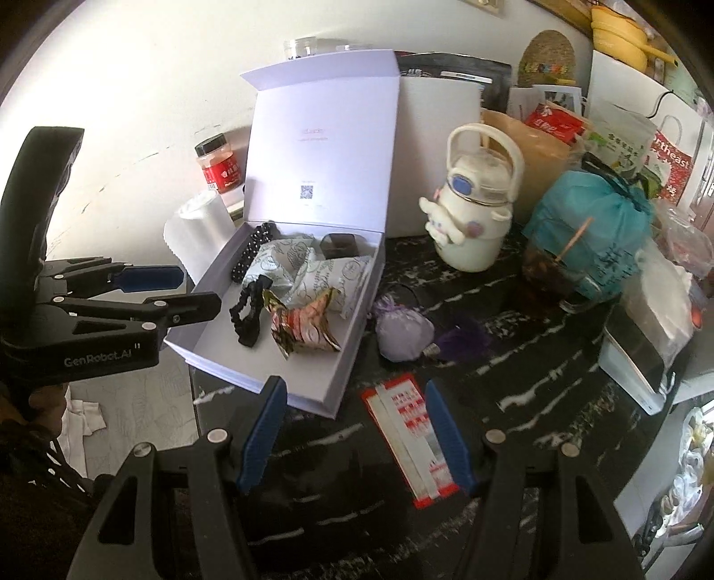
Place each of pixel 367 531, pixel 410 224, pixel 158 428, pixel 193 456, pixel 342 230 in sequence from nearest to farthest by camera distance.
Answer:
pixel 193 456
pixel 367 531
pixel 342 230
pixel 410 224
pixel 158 428

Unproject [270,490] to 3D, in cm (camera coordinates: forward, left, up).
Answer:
(23.5, 9.0, -19.4)

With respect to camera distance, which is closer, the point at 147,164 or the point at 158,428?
the point at 147,164

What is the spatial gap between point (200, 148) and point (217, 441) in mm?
500

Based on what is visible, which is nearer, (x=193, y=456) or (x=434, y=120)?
(x=193, y=456)

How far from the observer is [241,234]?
1.295 ft

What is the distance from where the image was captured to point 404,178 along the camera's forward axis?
35.0 cm

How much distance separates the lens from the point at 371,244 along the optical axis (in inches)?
14.13

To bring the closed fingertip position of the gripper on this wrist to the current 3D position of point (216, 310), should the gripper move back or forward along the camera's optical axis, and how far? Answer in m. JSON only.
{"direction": "forward", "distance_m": 0.032}

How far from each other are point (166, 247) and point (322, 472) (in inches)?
23.24

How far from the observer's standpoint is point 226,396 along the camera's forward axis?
0.300 metres

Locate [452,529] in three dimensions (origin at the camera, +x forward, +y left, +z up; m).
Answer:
(0.193, -0.097, -0.221)

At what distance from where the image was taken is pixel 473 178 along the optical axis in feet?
0.811

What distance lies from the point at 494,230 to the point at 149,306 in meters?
0.335

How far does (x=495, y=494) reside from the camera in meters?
0.048

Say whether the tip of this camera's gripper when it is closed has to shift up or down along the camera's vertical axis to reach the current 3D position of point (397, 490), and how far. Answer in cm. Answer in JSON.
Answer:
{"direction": "down", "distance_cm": 14.5}

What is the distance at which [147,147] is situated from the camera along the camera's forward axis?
1.140 ft

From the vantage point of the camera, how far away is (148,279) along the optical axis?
0.162 m

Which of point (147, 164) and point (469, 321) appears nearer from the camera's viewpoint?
point (469, 321)

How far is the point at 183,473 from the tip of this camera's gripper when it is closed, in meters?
0.089

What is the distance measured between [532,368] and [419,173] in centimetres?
29.8

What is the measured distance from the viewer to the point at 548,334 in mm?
299

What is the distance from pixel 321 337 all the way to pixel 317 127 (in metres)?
0.282

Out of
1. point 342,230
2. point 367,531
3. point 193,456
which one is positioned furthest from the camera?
point 342,230

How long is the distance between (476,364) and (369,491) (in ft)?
0.607

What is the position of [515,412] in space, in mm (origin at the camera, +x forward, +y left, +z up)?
(253, -181, -118)

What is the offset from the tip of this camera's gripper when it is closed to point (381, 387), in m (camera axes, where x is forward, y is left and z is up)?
(0.157, -0.028, -0.049)
